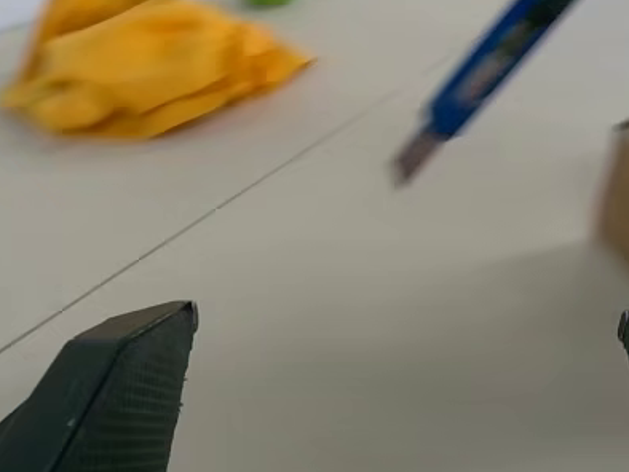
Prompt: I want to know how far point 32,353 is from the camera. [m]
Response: ~0.253 meters

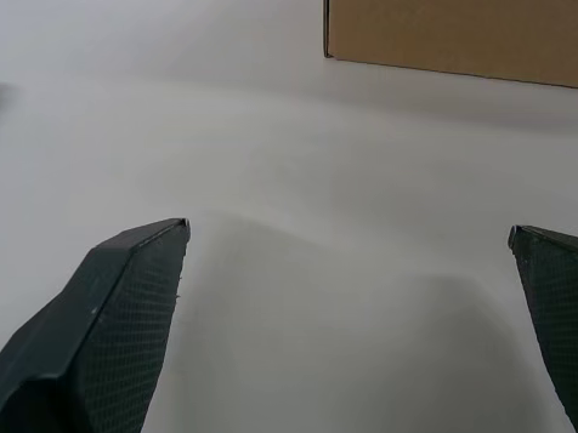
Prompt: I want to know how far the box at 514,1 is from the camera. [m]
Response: ~0.142 meters

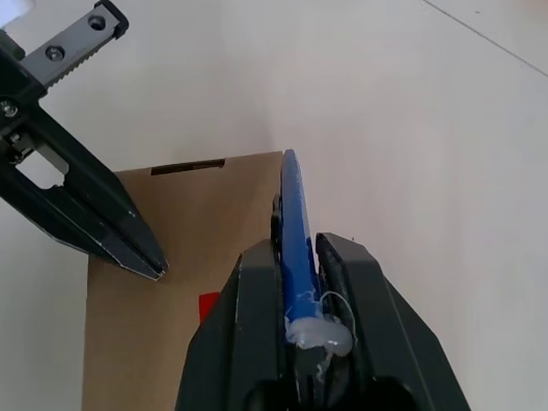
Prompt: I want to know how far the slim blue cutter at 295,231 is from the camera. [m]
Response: ~0.088 meters

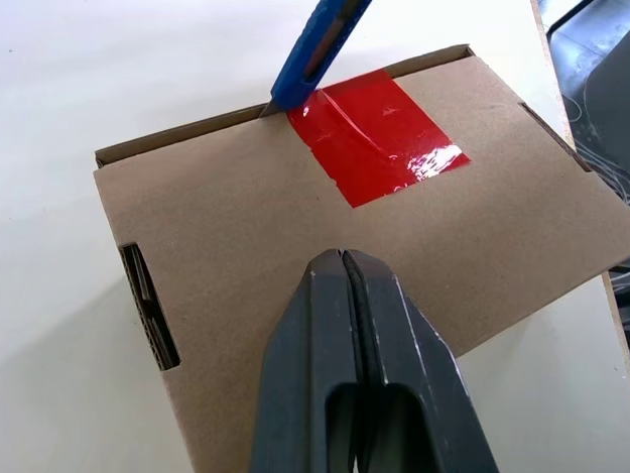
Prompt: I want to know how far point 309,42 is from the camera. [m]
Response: ~0.108 meters

